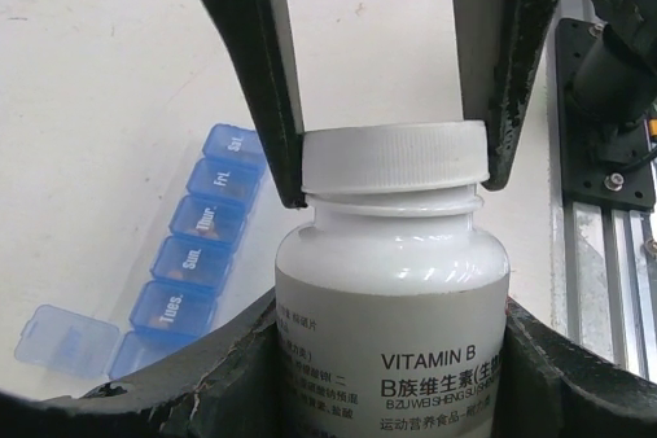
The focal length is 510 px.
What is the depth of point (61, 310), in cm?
27.8
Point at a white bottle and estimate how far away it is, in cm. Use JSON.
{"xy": [391, 288], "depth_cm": 8.9}
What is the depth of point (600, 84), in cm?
37.1
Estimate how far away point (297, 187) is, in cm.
10.7
